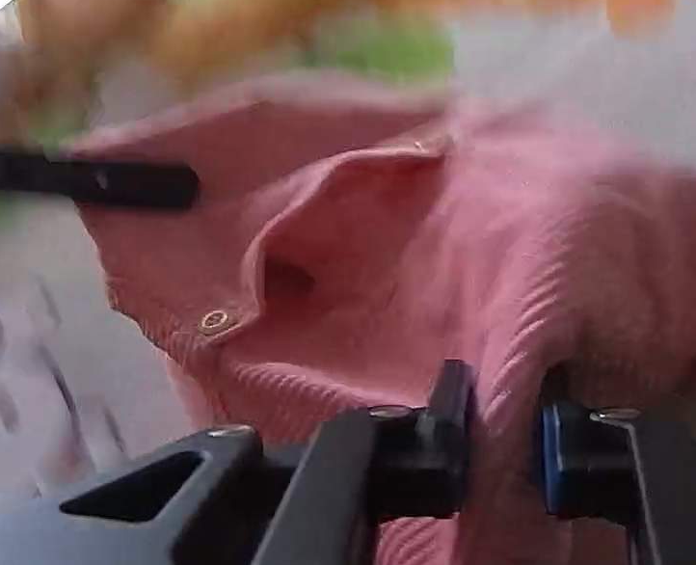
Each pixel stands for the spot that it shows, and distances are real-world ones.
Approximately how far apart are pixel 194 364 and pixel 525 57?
296mm

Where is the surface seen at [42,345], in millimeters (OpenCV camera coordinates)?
(-191, 41, 420)

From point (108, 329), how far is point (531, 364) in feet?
1.08

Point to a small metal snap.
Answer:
(215,322)

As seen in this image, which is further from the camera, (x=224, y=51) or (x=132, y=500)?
(x=224, y=51)

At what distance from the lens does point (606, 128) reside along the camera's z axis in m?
0.31

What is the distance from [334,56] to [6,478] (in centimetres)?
38.8

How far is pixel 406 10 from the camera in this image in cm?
56.7

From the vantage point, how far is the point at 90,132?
0.57 metres

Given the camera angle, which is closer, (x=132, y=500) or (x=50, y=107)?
(x=132, y=500)

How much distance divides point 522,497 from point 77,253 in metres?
0.43

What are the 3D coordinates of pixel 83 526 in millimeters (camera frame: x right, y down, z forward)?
(-29, 26, 71)

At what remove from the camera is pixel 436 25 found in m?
0.51

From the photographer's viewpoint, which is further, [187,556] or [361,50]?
[361,50]

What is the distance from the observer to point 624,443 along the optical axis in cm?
8.9

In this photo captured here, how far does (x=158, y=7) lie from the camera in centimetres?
68.5

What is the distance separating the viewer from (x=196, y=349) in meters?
0.20

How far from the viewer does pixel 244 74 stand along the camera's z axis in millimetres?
581
